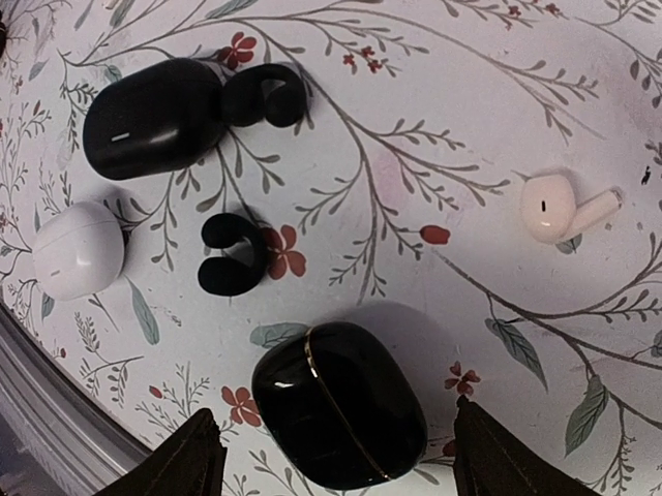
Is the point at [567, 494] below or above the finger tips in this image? In the image, the point at [567, 494] is below the finger tips.
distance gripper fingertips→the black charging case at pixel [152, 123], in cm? About 10.8cm.
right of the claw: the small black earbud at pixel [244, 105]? No.
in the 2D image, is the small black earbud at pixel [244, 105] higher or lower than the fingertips In the 2D image, the small black earbud at pixel [244, 105] appears higher than the fingertips.
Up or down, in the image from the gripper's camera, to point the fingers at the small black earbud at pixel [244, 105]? Go up to aim at the small black earbud at pixel [244, 105].
